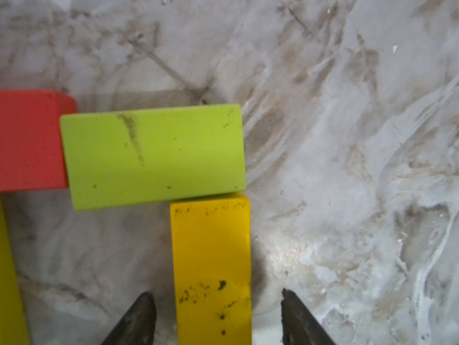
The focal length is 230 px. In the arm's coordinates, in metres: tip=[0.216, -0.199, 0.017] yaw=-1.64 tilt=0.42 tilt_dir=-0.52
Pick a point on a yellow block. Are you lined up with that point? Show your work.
Yellow block: at (209, 222)
Where the gripper would land: (218, 303)
Offset right in the image ~ -0.004 m
Offset up in the image ~ 0.035 m
Image right, in the arm's axes = (cos(yaw), sin(yaw)) = (cos(-1.64), sin(-1.64)) = (-0.069, -0.998)
Image up, in the arm's axes = (-sin(yaw), cos(yaw)) = (0.998, -0.069)
Move = offset right * image right + offset up * image up = -0.004 * (-0.069, -0.998) + 0.035 * (0.998, -0.069) = (0.035, 0.002) m
Target = tip + move = (0.216, -0.199) + (0.035, 0.002) = (0.251, -0.197) m
Distance to move = sqrt(0.035**2 + 0.002**2) = 0.035 m
Lined up (within 0.02 m)? 0.035 >= 0.02, so no
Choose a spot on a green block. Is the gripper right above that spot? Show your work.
Green block: at (155, 154)
Where the gripper would land: (218, 303)
Offset right in the image ~ -0.023 m
Offset up in the image ~ 0.058 m
Image right, in the arm's axes = (cos(yaw), sin(yaw)) = (cos(-1.64), sin(-1.64)) = (-0.069, -0.998)
Image up, in the arm's axes = (-sin(yaw), cos(yaw)) = (0.998, -0.069)
Move = offset right * image right + offset up * image up = -0.023 * (-0.069, -0.998) + 0.058 * (0.998, -0.069) = (0.059, 0.019) m
Target = tip + move = (0.216, -0.199) + (0.059, 0.019) = (0.275, -0.180) m
Distance to move = sqrt(0.059**2 + 0.019**2) = 0.062 m
Lined up (within 0.02 m)? 0.062 >= 0.02, so no
